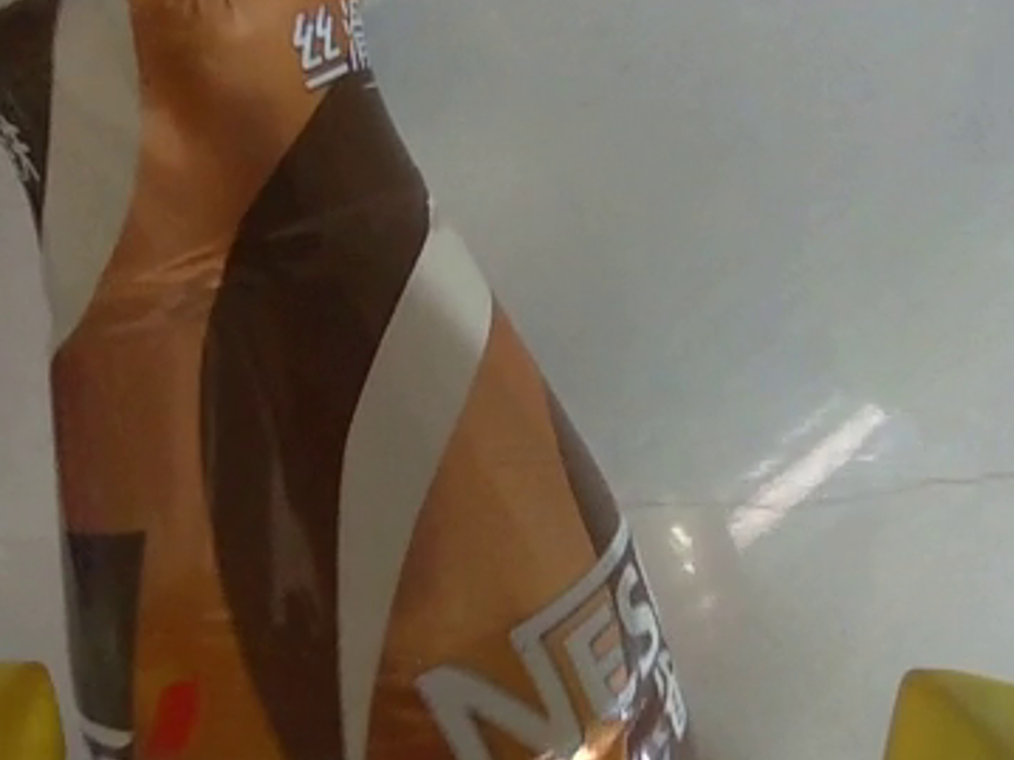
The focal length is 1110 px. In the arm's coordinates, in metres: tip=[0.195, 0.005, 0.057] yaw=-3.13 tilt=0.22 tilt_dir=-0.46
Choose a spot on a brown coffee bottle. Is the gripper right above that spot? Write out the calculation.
Brown coffee bottle: at (329, 495)
Spot straight below the gripper: (476, 722)
Error right in the picture ≈ -0.008 m
Error up in the picture ≈ 0.027 m
Picture right, in the arm's axes = (cos(yaw), sin(yaw)) = (cos(-3.13), sin(-3.13)) = (-1.000, -0.012)
Picture up, in the arm's axes = (-sin(yaw), cos(yaw)) = (0.012, -1.000)
Move = error right × picture right + error up × picture up = -0.008 × (-1.000, -0.012) + 0.027 × (0.012, -1.000) = (0.008, -0.027) m
New position = tip + move = (0.195, 0.005) + (0.008, -0.027) = (0.203, -0.022) m
Distance to move = √(0.008² + (-0.027)²) = 0.028 m
Lined up (within 0.02 m)? 0.028 ≥ 0.02, so no
